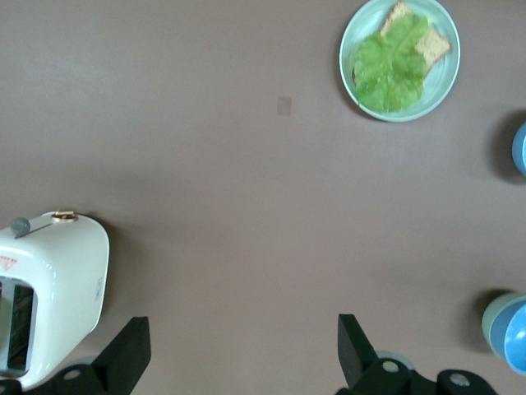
Operator: gripper pushed 10 centimeters where it points... still short of the white toaster near 53,267? Return a boolean.
Robot: True
Operator: Sideways, where's the white toaster near 53,267 compared to the fingertips (cm)? Answer in a sentence.
Robot: The arm's lateral step to align the jaws with the white toaster near 53,267 is 28.0 centimeters to the left.
